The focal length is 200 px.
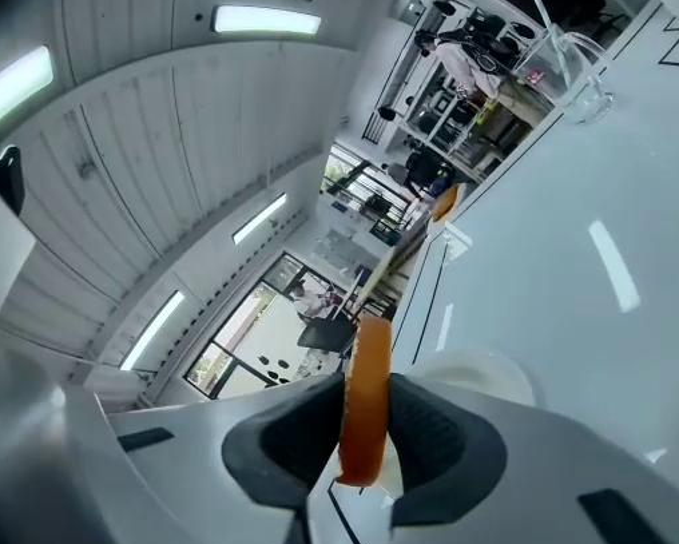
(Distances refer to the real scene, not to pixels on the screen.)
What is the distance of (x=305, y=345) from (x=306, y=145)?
3520 millimetres

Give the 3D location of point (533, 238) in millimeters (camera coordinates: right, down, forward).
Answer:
(229, -41, 175)

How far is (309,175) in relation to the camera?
4.173m

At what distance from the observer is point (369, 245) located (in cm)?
491.9

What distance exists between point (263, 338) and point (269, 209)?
259.1cm

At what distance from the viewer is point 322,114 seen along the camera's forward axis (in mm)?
3099

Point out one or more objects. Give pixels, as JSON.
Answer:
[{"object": "plate", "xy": [467, 372]}]

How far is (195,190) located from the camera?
2.023 m

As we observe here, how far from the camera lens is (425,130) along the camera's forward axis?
2306mm

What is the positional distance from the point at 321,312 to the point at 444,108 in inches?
132.18

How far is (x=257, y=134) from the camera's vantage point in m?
2.283

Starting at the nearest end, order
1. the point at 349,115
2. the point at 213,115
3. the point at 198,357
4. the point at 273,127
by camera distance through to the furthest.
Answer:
the point at 213,115
the point at 273,127
the point at 198,357
the point at 349,115

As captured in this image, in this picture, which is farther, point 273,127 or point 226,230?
point 226,230

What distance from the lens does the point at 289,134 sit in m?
2.804

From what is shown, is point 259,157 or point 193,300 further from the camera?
point 193,300

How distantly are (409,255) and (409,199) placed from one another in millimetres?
1626

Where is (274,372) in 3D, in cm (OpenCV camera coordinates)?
(-133.8, 200.3, 377.8)

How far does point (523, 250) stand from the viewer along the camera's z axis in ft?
0.606
